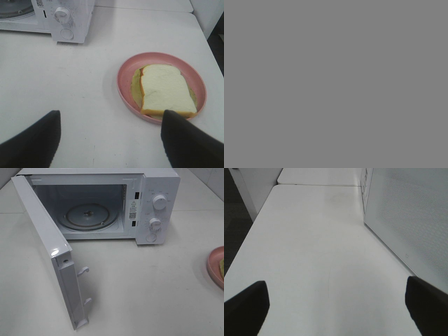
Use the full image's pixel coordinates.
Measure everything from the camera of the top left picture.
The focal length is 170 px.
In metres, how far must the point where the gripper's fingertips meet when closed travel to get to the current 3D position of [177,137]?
0.04

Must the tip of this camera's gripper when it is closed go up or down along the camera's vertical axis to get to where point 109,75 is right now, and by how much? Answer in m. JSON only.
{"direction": "up", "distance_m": 0.037}

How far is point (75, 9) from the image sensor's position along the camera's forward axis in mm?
435

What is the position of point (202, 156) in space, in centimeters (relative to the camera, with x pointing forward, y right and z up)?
(7.4, 3.8, -3.3)

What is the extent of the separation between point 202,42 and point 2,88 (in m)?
0.60

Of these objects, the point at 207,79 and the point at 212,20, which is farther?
the point at 212,20

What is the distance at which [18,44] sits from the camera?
53.1cm

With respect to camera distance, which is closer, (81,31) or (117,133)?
(117,133)

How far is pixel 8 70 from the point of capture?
0.46 metres

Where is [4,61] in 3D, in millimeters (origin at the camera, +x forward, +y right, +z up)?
(486, -296, 44)

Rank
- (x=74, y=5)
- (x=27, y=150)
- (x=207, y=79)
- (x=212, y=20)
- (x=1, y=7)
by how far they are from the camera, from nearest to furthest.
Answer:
(x=27, y=150)
(x=74, y=5)
(x=207, y=79)
(x=1, y=7)
(x=212, y=20)

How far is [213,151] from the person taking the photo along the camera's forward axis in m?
0.07

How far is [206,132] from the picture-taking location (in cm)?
37.7

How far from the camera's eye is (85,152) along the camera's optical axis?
33.9 cm

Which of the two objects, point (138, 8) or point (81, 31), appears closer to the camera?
point (81, 31)

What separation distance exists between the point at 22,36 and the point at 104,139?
1.374 ft

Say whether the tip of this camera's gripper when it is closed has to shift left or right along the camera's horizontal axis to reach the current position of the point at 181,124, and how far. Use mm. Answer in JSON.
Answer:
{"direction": "right", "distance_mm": 38}

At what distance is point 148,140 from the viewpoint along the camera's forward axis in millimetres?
360

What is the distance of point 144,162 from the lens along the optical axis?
0.33m

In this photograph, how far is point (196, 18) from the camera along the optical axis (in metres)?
0.68

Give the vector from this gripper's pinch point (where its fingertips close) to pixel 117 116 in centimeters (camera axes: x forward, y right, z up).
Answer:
(27.0, 1.3, -5.6)

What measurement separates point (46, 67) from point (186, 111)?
0.36 m

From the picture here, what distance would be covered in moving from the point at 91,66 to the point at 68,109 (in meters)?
0.14

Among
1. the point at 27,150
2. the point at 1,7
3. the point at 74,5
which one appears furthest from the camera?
the point at 1,7

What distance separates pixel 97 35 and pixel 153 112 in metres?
0.33

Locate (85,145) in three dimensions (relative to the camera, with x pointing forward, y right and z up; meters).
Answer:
(0.348, -0.052, -0.135)

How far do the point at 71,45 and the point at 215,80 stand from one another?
0.42 meters
